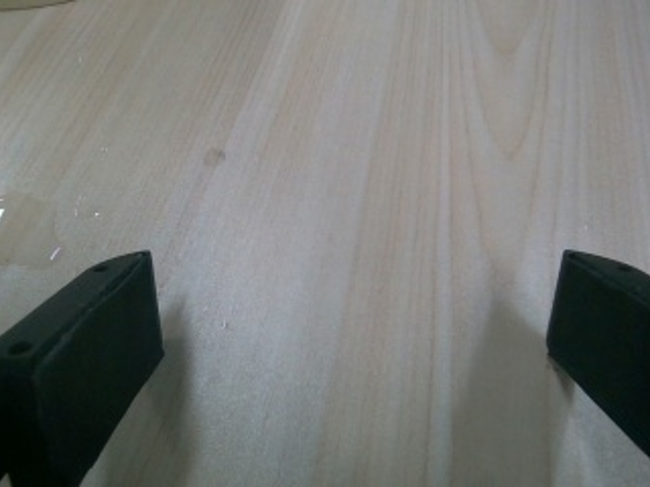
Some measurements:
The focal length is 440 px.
### How far off is the spot at pixel (391, 230) from whoever took this picture?
11cm.

### Tell me the distance from the viewpoint to the spot at pixel (498, 49).
15cm.

### depth of the spot at pixel (289, 226)
11cm.

### From the camera, how far is the spot at pixel (644, 171)?
12cm.

